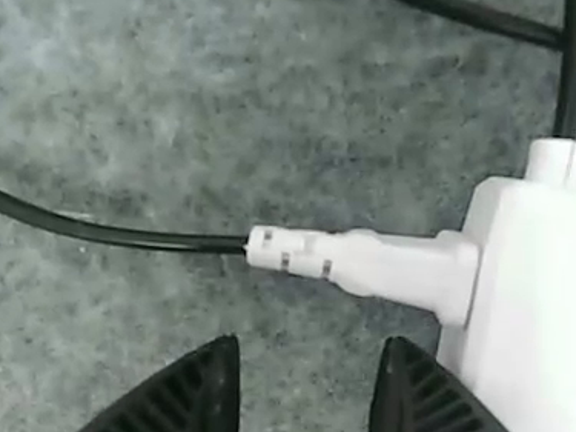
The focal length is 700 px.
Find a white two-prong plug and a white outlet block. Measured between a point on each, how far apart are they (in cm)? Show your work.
White two-prong plug: at (366, 259), depth ≈ 12.0 cm
White outlet block: at (542, 320), depth ≈ 11.3 cm
Offset across the image ≈ 2.9 cm
Depth offset = 12.0 - 11.3 = 0.7 cm
Straight-line distance = √(offset across the image² + depth offset²) = √(2.9² + 0.7²) = 3.0 cm
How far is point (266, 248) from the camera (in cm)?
12.4
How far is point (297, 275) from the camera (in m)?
0.14
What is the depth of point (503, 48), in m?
0.13
